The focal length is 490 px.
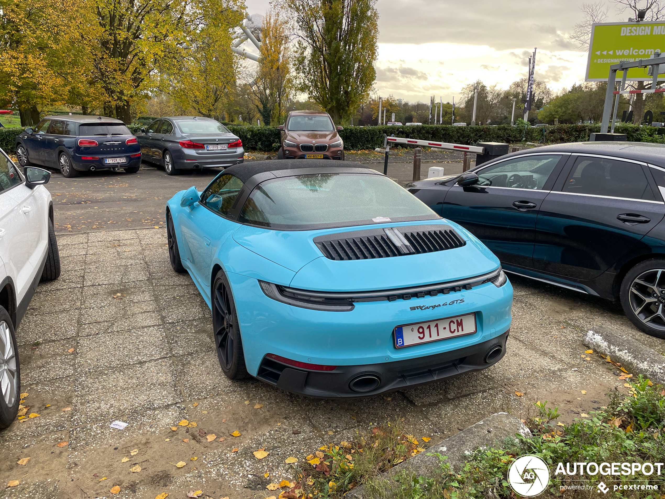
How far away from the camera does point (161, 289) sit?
5227 mm

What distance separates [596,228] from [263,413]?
3373 millimetres

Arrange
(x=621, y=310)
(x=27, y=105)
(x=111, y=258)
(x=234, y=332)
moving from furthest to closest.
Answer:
(x=27, y=105)
(x=111, y=258)
(x=621, y=310)
(x=234, y=332)

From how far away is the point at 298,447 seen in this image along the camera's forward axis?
2.75m

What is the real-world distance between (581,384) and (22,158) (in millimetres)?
17459

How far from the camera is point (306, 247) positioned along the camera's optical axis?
293cm

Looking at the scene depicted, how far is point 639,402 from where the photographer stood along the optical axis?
2805 mm

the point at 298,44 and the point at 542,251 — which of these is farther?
the point at 298,44

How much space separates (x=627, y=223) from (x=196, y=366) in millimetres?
3773

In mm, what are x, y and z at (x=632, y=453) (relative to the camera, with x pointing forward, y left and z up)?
(2336, -1422, -963)

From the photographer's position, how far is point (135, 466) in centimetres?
258

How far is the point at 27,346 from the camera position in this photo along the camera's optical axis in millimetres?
3914

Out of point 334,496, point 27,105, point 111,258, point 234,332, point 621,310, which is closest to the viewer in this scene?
point 334,496

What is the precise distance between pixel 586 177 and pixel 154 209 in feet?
25.0

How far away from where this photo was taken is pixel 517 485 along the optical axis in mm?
2174

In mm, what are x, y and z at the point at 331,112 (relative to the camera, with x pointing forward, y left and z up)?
(25172, 47, 6975)

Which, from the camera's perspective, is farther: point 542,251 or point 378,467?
point 542,251

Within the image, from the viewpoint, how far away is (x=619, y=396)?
315 cm

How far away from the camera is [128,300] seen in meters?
4.90

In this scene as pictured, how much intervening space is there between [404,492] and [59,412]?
220 cm

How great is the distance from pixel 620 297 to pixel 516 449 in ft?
8.78

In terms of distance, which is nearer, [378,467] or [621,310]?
[378,467]

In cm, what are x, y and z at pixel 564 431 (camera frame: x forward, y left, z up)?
(264, -124, -97)
